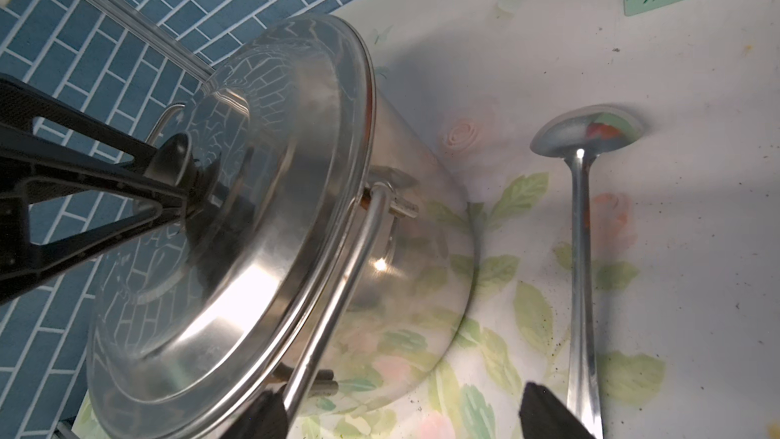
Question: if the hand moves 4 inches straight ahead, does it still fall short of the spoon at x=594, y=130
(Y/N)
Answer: Y

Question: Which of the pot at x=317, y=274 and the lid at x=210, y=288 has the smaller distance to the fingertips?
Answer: the pot

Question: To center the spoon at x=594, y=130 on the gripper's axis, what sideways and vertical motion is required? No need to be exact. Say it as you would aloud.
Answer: right: six inches / up: one inch

